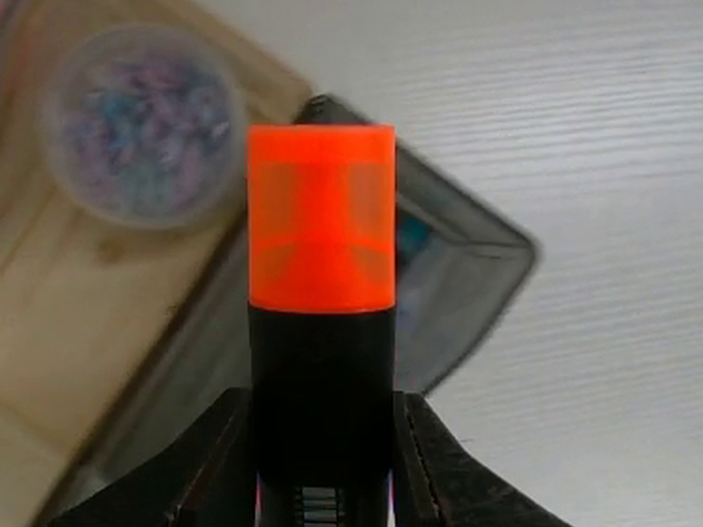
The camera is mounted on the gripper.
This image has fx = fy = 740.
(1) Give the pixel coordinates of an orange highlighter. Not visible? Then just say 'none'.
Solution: (322, 337)
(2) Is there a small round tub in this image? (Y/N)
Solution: Y.
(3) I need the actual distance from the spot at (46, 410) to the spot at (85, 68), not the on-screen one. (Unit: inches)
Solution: 5.0 inches.
